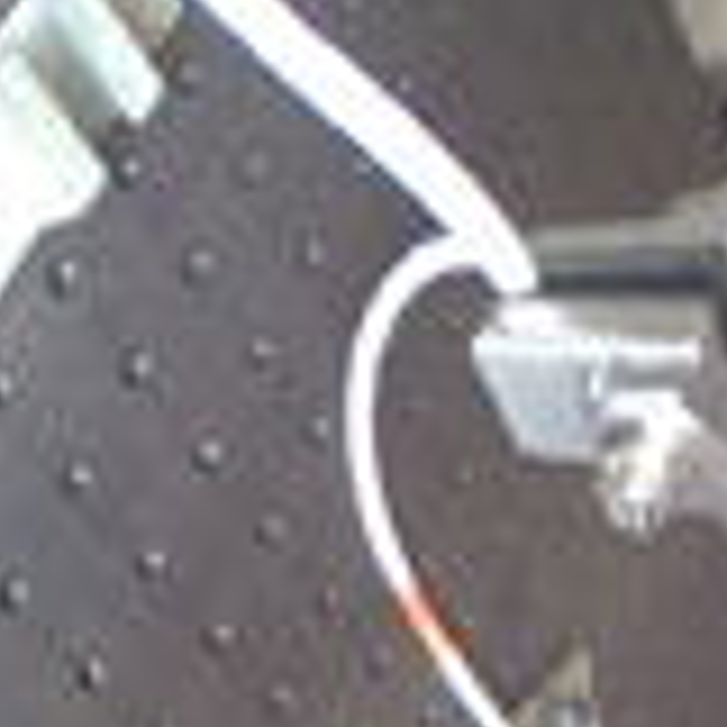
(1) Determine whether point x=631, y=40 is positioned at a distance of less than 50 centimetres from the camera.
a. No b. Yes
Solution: b
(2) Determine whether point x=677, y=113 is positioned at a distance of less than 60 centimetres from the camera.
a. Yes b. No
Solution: a
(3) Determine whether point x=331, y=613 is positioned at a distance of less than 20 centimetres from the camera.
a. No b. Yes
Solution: a
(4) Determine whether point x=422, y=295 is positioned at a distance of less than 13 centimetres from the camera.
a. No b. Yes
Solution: a
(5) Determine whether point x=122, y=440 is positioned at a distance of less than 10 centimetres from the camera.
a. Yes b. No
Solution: b
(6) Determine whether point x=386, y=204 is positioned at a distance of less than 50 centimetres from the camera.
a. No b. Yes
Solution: b
